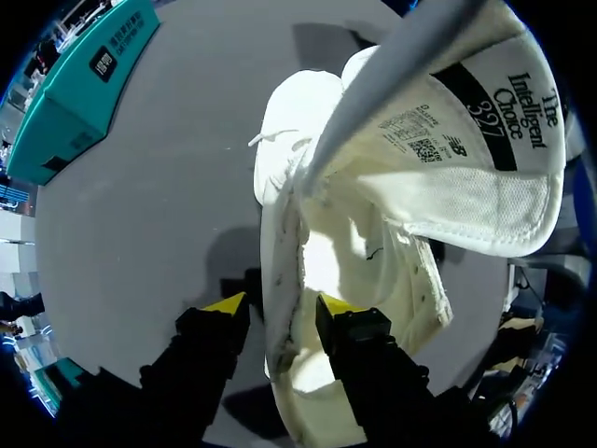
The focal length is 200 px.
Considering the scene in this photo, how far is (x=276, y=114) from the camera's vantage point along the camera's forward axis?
0.173 m

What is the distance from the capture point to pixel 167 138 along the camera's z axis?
0.171 m

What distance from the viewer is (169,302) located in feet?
0.510

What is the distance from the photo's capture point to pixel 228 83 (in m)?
0.180

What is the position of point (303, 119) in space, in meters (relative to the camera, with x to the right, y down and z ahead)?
(0.011, -0.100, 0.170)

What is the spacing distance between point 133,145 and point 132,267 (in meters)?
0.144

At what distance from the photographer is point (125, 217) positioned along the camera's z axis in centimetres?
16.0

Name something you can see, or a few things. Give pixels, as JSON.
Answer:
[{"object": "labelled tongue", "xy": [465, 150]}]

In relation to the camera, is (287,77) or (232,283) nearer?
(232,283)

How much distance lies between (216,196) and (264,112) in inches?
3.84

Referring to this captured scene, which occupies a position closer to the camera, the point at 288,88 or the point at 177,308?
the point at 177,308

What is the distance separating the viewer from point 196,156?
0.170 metres

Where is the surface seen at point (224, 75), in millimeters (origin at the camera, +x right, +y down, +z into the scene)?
(-83, -182, 181)

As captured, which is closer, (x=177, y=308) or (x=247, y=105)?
(x=177, y=308)

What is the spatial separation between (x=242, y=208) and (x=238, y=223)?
13mm

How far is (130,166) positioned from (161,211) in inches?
3.23

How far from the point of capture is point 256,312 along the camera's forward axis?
0.525 ft

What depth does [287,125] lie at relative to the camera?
169 millimetres
